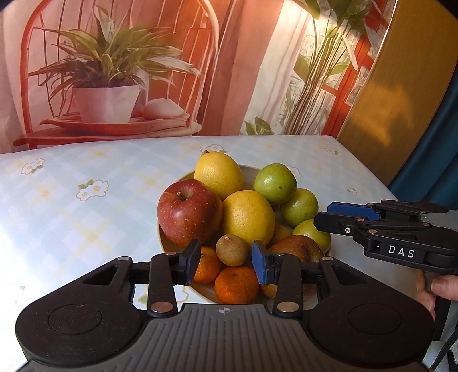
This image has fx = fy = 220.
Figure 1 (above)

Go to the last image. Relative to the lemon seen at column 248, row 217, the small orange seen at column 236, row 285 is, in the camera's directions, 1.3 centimeters left, 5.2 centimeters down and 3.1 centimeters back.
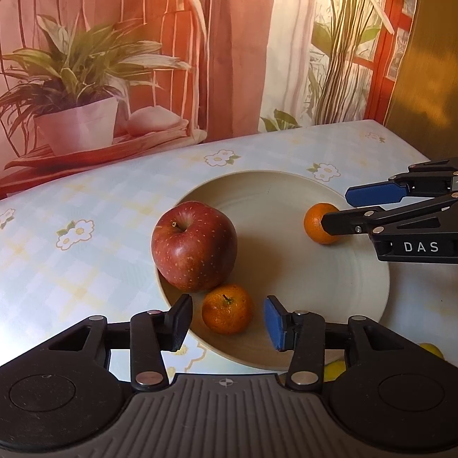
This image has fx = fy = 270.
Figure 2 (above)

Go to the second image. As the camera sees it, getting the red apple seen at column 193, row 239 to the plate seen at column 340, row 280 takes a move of 11.9 centimeters right, 3.6 centimeters down and 4.9 centimeters forward.
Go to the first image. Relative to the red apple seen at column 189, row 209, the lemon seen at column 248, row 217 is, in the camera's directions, 5.1 centimeters right, 0.8 centimeters down and 1.8 centimeters forward.
